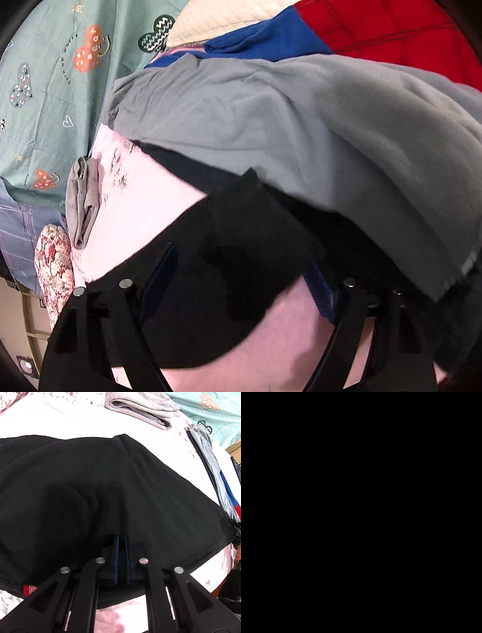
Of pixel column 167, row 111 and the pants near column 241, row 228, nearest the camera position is the pants near column 241, row 228.
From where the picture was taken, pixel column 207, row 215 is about 16.6 cm away.
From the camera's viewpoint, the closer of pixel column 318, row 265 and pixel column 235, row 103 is pixel column 318, row 265.
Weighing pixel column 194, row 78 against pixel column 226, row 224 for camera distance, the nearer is pixel column 226, row 224.
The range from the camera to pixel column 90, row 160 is 42.6 cm.
